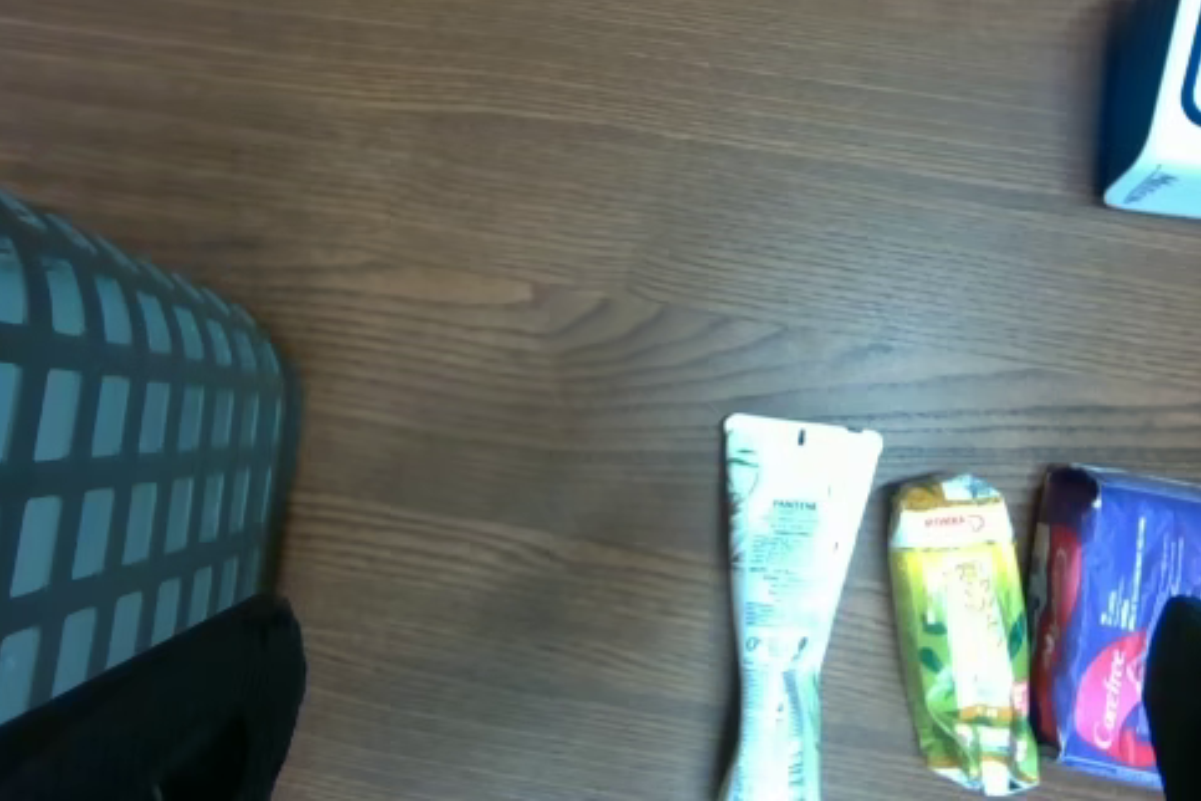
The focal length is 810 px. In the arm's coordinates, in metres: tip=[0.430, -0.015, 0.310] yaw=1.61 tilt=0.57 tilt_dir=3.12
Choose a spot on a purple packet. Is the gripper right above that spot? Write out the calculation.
Purple packet: at (1147, 541)
Where the gripper would land: (687, 493)
Error right in the image ~ 0.201 m
Error up in the image ~ -0.017 m
Image right, in the arm's axes = (cos(yaw), sin(yaw)) = (cos(1.61), sin(1.61)) = (-0.039, 0.999)
Image up, in the arm's axes = (-sin(yaw), cos(yaw)) = (-0.999, -0.039)
Move = error right * image right + error up * image up = 0.201 * (-0.039, 0.999) + (-0.017) * (-0.999, -0.039) = (0.009, 0.201) m
Goal = tip + move = (0.430, -0.015) + (0.009, 0.201) = (0.439, 0.186) m
Length of the move = sqrt(0.009**2 + 0.201**2) = 0.201 m
Lined up (within 0.02 m)? 0.201 >= 0.02, so no
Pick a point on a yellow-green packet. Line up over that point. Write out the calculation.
Yellow-green packet: at (953, 563)
Where the gripper would land: (687, 493)
Error right in the image ~ 0.120 m
Error up in the image ~ -0.029 m
Image right, in the arm's axes = (cos(yaw), sin(yaw)) = (cos(1.61), sin(1.61)) = (-0.039, 0.999)
Image up, in the arm's axes = (-sin(yaw), cos(yaw)) = (-0.999, -0.039)
Move = error right * image right + error up * image up = 0.120 * (-0.039, 0.999) + (-0.029) * (-0.999, -0.039) = (0.024, 0.121) m
Goal = tip + move = (0.430, -0.015) + (0.024, 0.121) = (0.454, 0.106) m
Length of the move = sqrt(0.024**2 + 0.121**2) = 0.123 m
Lined up before moving (within 0.02 m)? 0.123 >= 0.02, so no
